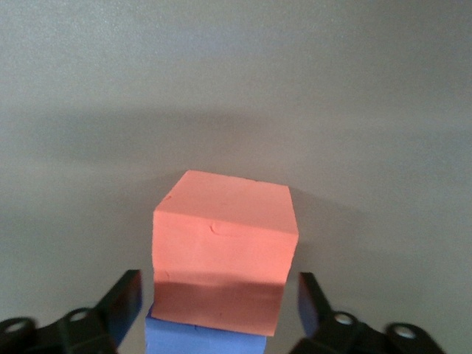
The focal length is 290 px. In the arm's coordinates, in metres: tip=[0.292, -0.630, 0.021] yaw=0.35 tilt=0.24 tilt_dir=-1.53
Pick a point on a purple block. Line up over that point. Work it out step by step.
Purple block: at (200, 341)
Going straight down, the gripper lands at: (220, 288)
Error right in the image ~ -0.005 m
Error up in the image ~ -0.006 m
Image right, in the arm's axes = (cos(yaw), sin(yaw)) = (cos(0.35), sin(0.35)) = (0.939, 0.343)
Image up, in the arm's axes = (-sin(yaw), cos(yaw)) = (-0.343, 0.939)
Move = error right * image right + error up * image up = -0.005 * (0.939, 0.343) + (-0.006) * (-0.343, 0.939) = (-0.003, -0.007) m
New position = tip + move = (0.292, -0.630) + (-0.003, -0.007) = (0.289, -0.637) m
Length of the move = sqrt((-0.003)**2 + (-0.007)**2) = 0.008 m
Already lined up (within 0.02 m)? 0.008 < 0.02, so yes
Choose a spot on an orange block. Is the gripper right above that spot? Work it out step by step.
Orange block: at (221, 251)
Going straight down, the gripper lands at: (220, 288)
Error right in the image ~ 0.006 m
Error up in the image ~ 0.043 m
Image right, in the arm's axes = (cos(yaw), sin(yaw)) = (cos(0.35), sin(0.35)) = (0.939, 0.343)
Image up, in the arm's axes = (-sin(yaw), cos(yaw)) = (-0.343, 0.939)
Move = error right * image right + error up * image up = 0.006 * (0.939, 0.343) + 0.043 * (-0.343, 0.939) = (-0.009, 0.042) m
New position = tip + move = (0.292, -0.630) + (-0.009, 0.042) = (0.283, -0.588) m
Length of the move = sqrt((-0.009)**2 + 0.042**2) = 0.043 m
Lined up (within 0.02 m)? 0.043 >= 0.02, so no
